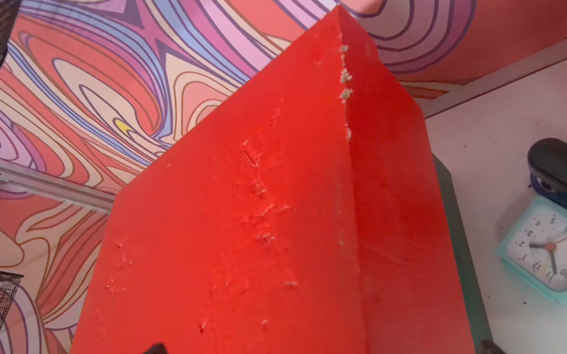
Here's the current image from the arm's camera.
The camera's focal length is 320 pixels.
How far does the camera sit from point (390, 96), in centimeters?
19.8 cm
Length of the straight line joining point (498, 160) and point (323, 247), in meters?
0.261 m
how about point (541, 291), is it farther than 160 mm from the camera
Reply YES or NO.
YES
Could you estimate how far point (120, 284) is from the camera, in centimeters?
29.3 cm
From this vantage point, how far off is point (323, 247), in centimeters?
14.4 cm
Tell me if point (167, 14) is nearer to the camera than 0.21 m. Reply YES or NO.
NO
